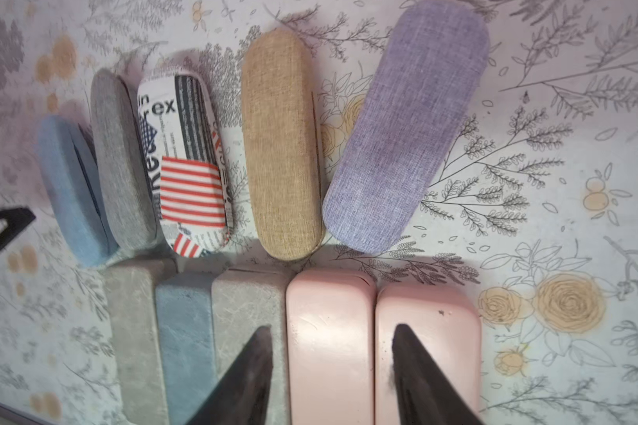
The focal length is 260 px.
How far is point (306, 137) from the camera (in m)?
0.196
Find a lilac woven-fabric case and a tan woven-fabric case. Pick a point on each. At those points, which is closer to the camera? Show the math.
Lilac woven-fabric case: pixel (433, 61), depth ≈ 16.4 cm
Tan woven-fabric case: pixel (279, 125), depth ≈ 19.6 cm
Depths: 16.4 < 19.6
Closer to the camera: lilac woven-fabric case
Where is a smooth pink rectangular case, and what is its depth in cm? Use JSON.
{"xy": [329, 296], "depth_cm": 20.1}
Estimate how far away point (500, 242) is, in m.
0.191
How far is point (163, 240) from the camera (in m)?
0.286
